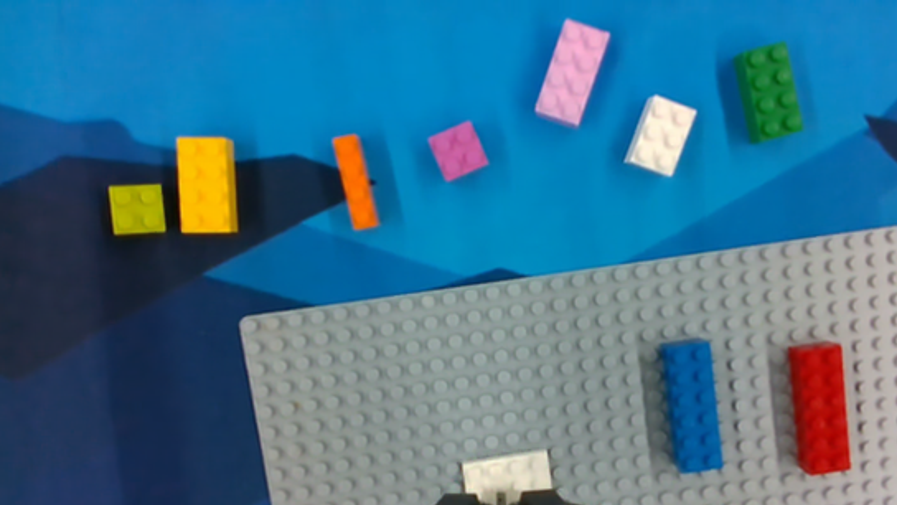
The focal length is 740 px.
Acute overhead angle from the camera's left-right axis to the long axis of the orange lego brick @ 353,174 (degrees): 77 deg
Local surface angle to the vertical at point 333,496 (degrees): 89 deg
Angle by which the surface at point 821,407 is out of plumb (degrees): 70 deg
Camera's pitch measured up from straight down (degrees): 4 deg
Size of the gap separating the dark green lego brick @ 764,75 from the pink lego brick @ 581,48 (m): 0.047 m
